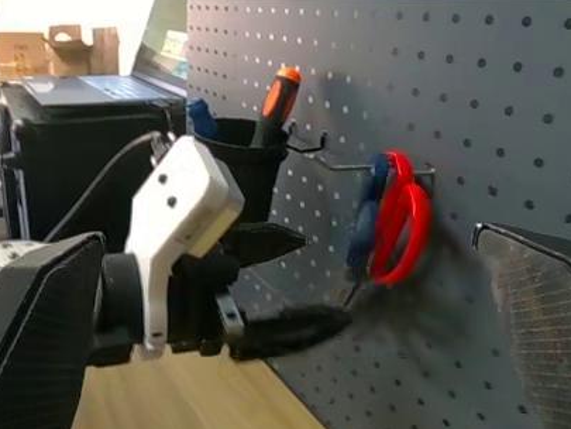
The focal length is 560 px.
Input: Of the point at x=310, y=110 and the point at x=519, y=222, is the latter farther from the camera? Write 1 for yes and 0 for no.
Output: 0
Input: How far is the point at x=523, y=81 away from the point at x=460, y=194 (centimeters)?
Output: ~7.6 cm
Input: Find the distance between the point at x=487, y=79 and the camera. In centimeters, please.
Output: ~32.3 cm
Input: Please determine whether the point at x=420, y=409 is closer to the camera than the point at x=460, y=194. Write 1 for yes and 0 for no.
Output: 0
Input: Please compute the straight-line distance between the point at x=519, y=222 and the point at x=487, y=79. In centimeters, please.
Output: ~8.2 cm
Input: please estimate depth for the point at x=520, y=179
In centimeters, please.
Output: ~31.3 cm
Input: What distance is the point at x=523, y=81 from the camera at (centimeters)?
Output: ~30.4 cm
